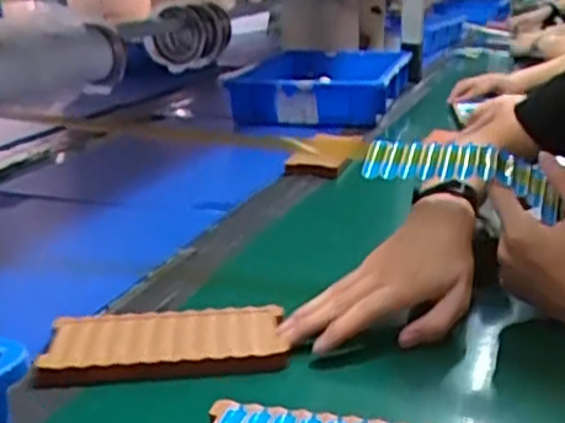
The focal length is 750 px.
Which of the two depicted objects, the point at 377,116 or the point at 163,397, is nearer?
the point at 163,397

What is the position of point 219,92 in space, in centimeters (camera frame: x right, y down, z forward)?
(-10.4, -19.7, 124.9)

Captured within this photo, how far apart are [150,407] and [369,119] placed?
0.72m

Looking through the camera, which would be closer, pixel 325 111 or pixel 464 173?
pixel 464 173

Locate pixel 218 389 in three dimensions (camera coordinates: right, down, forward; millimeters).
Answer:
(-46, 127, 537)

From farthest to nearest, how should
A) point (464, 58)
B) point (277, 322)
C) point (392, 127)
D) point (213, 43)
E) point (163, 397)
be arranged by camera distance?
point (464, 58)
point (213, 43)
point (392, 127)
point (277, 322)
point (163, 397)

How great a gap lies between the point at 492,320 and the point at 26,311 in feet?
2.59

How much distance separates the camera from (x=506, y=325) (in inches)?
24.63

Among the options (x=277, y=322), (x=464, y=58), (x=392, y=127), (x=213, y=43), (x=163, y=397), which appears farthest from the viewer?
(x=464, y=58)

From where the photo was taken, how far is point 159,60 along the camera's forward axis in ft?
4.24

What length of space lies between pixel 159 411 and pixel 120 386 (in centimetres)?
3.2

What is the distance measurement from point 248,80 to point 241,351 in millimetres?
708

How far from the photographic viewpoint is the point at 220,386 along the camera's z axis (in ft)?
1.77

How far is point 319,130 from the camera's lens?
1182 mm

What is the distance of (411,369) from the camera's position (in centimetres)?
56.4

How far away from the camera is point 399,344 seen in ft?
1.84

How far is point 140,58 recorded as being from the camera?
1309mm

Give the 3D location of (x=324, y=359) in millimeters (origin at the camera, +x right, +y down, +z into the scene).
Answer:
(31, 109, 548)

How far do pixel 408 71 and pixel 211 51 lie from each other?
1.168ft

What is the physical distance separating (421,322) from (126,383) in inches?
8.50

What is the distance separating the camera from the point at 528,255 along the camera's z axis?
54.7 cm

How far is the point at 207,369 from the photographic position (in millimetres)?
536
